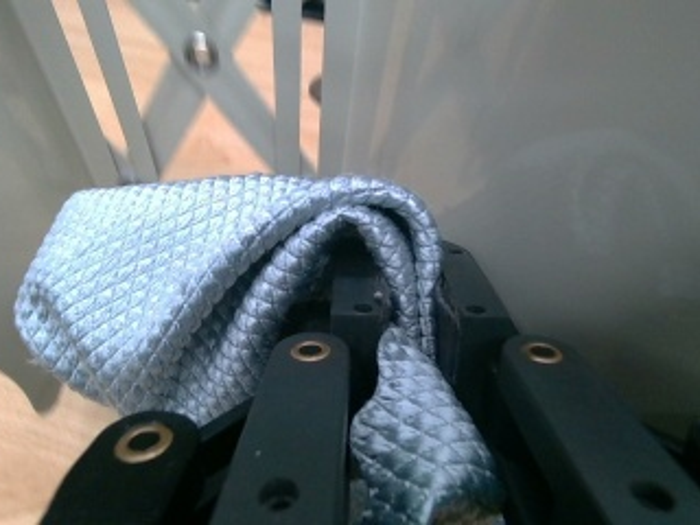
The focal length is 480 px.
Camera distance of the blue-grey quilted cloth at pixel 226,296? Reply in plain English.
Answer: The z-distance from the camera to the blue-grey quilted cloth at pixel 226,296 is 9.6 cm.
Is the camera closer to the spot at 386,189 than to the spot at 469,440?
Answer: No
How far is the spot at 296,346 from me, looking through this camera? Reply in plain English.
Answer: Relative to the camera, the spot at 296,346 sits at a depth of 7.5 cm.
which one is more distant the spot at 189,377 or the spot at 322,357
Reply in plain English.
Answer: Looking at the spot at 189,377 and the spot at 322,357, the one further back is the spot at 189,377.
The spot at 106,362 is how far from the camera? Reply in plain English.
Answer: Measured from the camera, the spot at 106,362 is 9.2 cm away.
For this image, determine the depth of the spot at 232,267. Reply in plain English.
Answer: The picture puts the spot at 232,267 at a depth of 9.1 cm.
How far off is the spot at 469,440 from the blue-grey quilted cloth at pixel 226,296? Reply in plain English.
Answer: The blue-grey quilted cloth at pixel 226,296 and the spot at 469,440 are 5.4 cm apart.
